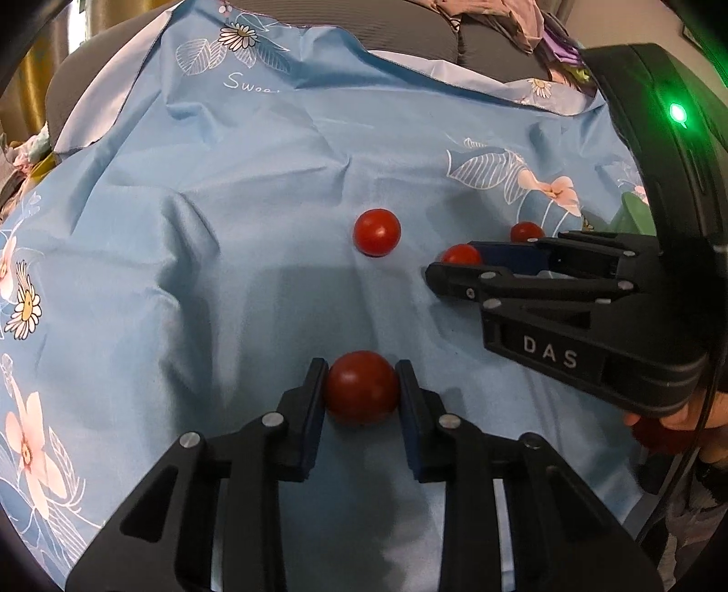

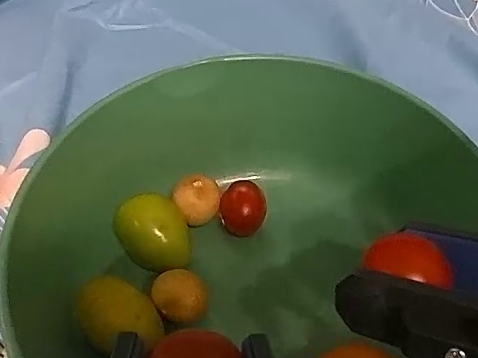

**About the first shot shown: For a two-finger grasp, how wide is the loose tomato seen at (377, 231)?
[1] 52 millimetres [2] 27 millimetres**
2

